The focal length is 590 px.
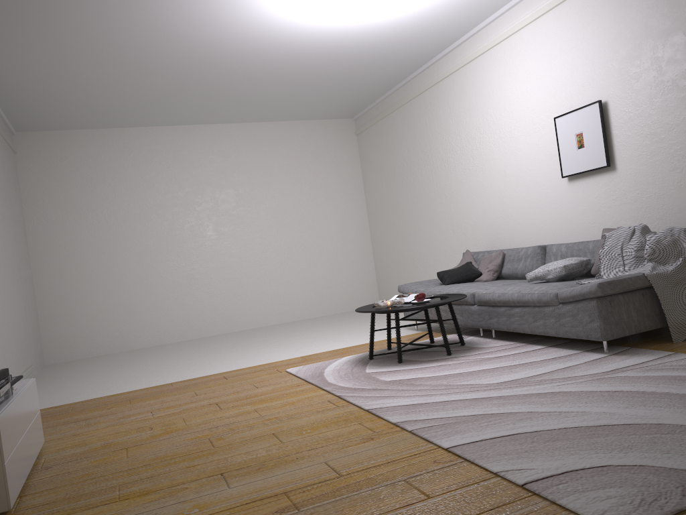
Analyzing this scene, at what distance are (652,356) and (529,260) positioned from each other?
2085mm

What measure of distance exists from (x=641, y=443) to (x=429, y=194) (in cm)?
597

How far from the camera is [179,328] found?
28.9 feet

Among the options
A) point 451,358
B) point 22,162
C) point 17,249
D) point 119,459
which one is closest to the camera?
point 119,459

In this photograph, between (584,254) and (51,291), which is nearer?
(584,254)

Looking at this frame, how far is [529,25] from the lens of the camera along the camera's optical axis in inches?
229

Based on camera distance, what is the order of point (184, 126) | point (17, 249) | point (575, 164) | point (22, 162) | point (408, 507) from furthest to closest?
point (184, 126)
point (22, 162)
point (17, 249)
point (575, 164)
point (408, 507)

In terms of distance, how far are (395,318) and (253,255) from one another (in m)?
5.05

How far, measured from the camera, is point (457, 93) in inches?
281

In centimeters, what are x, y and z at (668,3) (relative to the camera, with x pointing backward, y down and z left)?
(-442, -189, -225)

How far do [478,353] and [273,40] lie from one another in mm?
3820

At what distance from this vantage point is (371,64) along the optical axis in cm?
731

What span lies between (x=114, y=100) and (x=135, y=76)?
91 cm

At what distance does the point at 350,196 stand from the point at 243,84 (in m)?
3.08

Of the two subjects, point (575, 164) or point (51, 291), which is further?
point (51, 291)

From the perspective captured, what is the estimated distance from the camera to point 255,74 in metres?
7.09

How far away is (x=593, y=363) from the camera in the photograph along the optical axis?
3730 millimetres

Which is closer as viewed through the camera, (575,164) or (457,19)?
(575,164)

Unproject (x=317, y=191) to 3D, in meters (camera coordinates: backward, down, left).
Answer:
(-9.76, -1.10, 0.80)

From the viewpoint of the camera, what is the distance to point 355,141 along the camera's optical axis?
396 inches

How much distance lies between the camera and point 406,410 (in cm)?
324

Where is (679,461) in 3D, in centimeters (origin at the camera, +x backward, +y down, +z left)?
(-210, 72, -110)

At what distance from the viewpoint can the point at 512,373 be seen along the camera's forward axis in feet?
12.3
